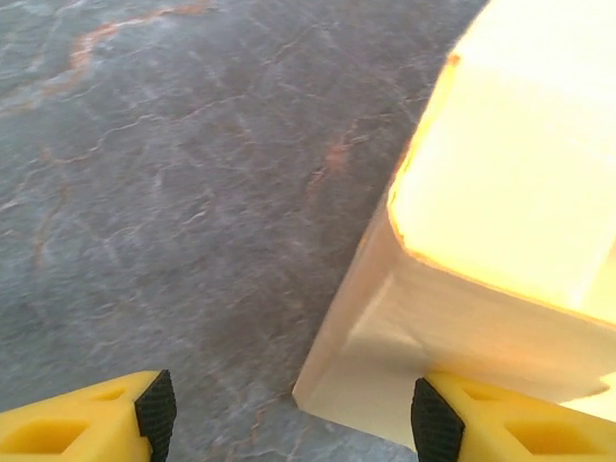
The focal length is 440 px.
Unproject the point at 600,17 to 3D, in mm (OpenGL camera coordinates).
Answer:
(60, 43, -92)

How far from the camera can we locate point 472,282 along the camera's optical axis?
0.218 feet

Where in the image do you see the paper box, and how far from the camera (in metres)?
(497, 205), 0.070 metres

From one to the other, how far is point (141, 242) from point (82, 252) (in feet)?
0.061

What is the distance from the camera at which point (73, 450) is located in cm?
5.9

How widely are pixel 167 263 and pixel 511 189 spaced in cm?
11.3

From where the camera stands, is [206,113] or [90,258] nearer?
[90,258]

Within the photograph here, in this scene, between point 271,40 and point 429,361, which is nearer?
point 429,361

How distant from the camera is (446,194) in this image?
0.070m

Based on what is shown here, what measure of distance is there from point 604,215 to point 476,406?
0.119ft

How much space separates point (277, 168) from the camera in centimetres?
18.6

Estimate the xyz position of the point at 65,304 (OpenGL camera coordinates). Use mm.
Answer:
(-73, -22, -130)

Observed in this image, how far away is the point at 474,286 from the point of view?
0.221ft

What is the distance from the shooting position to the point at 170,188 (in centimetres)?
16.2

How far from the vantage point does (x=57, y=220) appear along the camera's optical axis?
0.140 m

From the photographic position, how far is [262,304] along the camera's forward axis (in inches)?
6.18

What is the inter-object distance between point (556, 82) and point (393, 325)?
52 millimetres
